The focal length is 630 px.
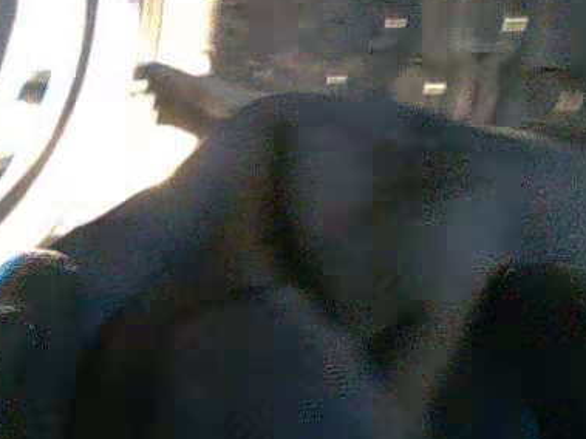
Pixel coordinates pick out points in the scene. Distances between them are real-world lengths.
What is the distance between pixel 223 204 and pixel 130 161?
35.8cm

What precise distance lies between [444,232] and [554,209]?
2.1 centimetres

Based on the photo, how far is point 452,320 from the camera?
0.095 m

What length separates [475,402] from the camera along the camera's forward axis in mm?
89

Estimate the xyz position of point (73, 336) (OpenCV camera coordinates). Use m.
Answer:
(-0.031, 0.017, 0.086)

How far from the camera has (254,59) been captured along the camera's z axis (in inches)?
16.69

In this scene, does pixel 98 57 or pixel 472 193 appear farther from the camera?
pixel 98 57

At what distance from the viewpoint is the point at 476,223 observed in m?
0.103

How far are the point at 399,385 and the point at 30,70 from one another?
0.430 m

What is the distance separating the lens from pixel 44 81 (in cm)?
44.4

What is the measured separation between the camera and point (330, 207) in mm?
107

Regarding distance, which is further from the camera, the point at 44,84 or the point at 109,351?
the point at 44,84

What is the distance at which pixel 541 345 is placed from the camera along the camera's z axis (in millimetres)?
88

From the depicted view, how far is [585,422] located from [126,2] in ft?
1.429

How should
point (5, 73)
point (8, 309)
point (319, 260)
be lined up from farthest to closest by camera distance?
1. point (5, 73)
2. point (319, 260)
3. point (8, 309)

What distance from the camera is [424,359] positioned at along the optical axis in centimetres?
9.1

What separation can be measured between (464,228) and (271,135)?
40 millimetres

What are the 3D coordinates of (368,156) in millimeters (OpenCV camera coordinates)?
(13, -11, 115)

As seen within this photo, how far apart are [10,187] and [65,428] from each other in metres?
0.399

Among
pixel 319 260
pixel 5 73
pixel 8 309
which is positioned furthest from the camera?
pixel 5 73

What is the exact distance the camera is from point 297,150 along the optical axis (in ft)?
0.381

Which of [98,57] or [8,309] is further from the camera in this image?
[98,57]

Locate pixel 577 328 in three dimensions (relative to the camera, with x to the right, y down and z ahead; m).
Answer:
(0.035, 0.013, 0.081)
